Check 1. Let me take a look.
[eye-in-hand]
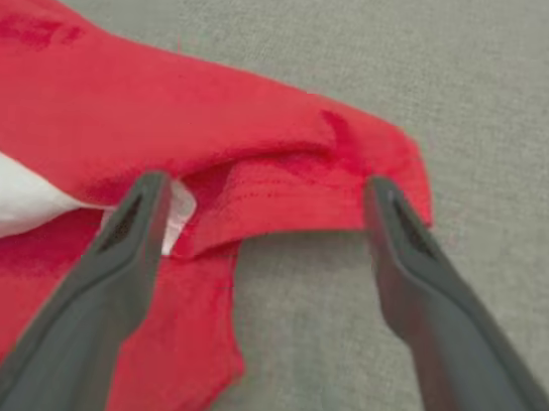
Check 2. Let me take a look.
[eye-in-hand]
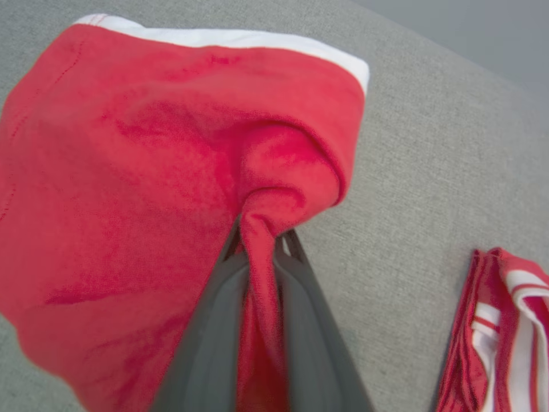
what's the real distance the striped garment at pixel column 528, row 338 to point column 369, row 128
around 15.2 cm
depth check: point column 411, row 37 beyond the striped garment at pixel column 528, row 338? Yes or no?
yes
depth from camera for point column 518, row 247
around 20.0 cm
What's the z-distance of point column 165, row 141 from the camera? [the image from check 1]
around 15.7 cm
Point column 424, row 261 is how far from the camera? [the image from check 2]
around 18.1 cm
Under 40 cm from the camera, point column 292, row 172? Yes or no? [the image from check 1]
yes
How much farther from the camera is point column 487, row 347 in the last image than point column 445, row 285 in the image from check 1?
8.2 cm
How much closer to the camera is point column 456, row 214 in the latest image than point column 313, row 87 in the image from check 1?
4.3 cm
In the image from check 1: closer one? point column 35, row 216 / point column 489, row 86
point column 35, row 216
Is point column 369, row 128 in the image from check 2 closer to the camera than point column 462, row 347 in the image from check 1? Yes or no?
no
